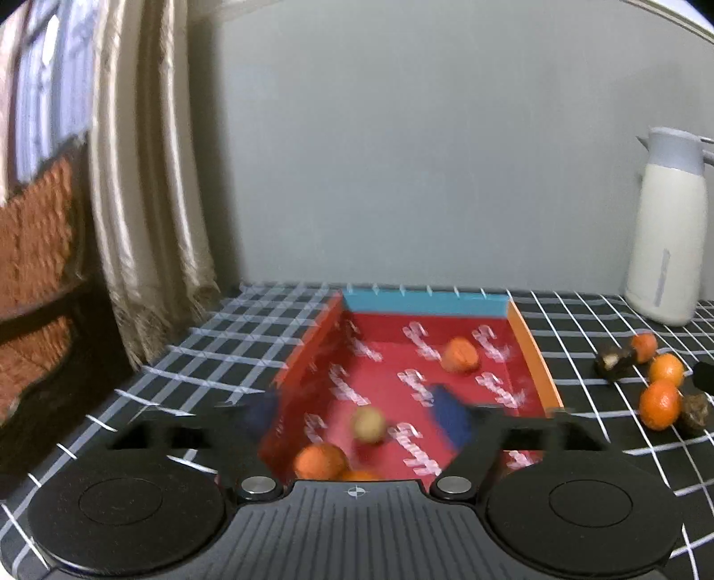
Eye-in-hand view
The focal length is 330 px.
Input: Tell me the distance between the camera and pixel x=322, y=340. Answer in m. Just the number.
Output: 0.270
Input: What depth does the camera see pixel x=415, y=73 at in m? Just the number.
Output: 0.394
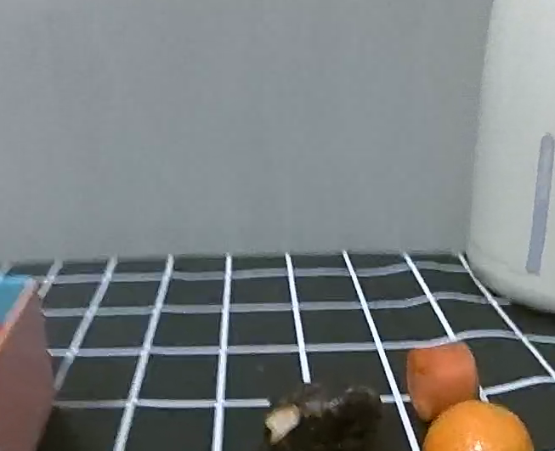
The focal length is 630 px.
Input: Tell me the distance between the camera and pixel x=170, y=176. Answer in m. Just the number.
Output: 0.444
Input: What depth does the camera see pixel x=396, y=154 at in m? Just the number.
Output: 0.438
